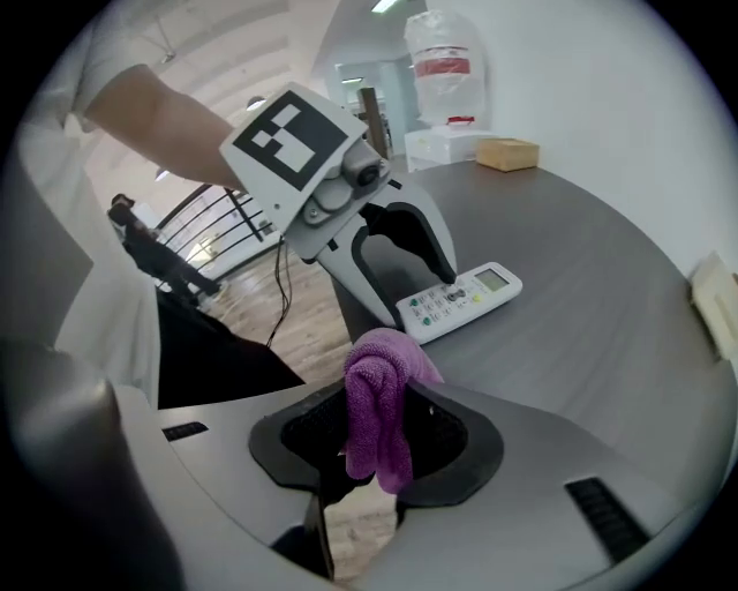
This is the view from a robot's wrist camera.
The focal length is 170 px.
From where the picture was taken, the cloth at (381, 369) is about 9.0 cm away.
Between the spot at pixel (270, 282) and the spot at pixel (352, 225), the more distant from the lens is the spot at pixel (270, 282).
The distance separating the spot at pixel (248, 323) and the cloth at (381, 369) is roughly 164.7 cm.
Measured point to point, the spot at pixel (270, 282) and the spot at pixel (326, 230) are 175.1 cm apart.
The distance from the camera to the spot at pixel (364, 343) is 10.1 cm.
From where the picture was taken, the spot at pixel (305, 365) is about 98.7 cm away.
